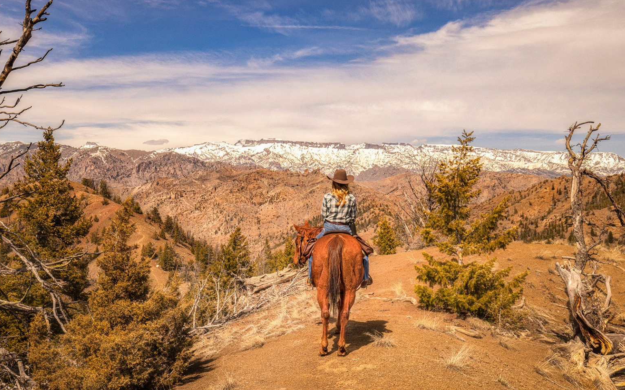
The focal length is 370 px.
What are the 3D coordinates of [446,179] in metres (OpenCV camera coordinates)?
(4.53, -0.49, 12.79)

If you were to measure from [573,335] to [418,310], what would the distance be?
412 cm

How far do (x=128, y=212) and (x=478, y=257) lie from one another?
19.3 m

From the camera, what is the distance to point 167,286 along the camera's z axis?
344 inches

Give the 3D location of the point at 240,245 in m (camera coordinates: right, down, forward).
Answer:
(-8.93, 6.35, 45.75)

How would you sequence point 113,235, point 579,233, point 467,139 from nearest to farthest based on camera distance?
point 113,235 → point 579,233 → point 467,139

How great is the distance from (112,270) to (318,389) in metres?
4.84

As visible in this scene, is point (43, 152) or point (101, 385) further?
point (43, 152)

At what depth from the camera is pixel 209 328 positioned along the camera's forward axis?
11.2 m

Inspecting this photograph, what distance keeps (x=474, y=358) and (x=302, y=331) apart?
14.0 feet

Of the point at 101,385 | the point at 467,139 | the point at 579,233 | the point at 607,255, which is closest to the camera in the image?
the point at 101,385

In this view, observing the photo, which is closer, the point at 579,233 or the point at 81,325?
the point at 81,325

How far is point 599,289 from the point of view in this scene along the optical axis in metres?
10.9

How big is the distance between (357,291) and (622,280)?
11.5 metres

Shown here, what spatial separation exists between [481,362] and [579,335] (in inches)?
161

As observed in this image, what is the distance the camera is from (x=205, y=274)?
50.5 meters

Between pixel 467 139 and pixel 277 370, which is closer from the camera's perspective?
pixel 277 370

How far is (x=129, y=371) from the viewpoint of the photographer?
7005 millimetres

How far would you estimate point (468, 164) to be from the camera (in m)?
12.8

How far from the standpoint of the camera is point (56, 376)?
22.5 feet

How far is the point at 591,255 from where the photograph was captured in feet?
32.3

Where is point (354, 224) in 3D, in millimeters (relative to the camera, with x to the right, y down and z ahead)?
(916, 648, 8135)

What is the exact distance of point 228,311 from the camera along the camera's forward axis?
13.6 meters
